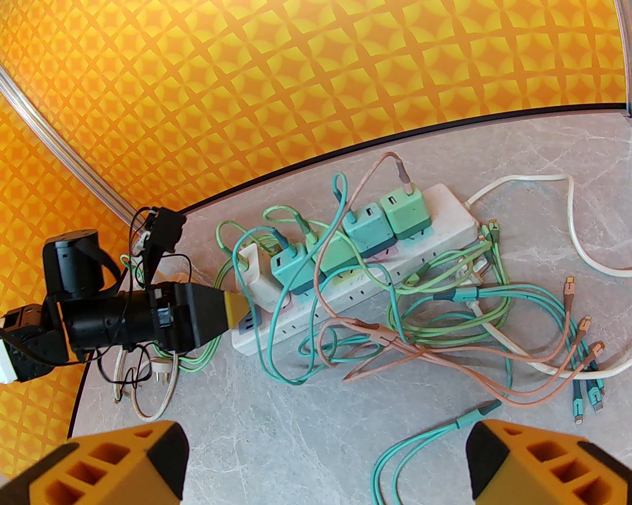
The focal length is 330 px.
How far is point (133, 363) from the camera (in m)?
0.503
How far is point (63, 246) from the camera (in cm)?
23.7
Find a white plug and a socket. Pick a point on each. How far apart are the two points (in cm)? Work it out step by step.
White plug: at (264, 288), depth ≈ 33.7 cm
Socket: at (453, 229), depth ≈ 31.1 cm
Gap in the image plane ≈ 19.9 cm
Depth gap = 33.7 - 31.1 = 2.6 cm
Straight-line distance = √(gap in the image plane² + depth gap²) = √(19.9² + 2.6²) = 20.1 cm
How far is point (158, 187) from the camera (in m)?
0.713
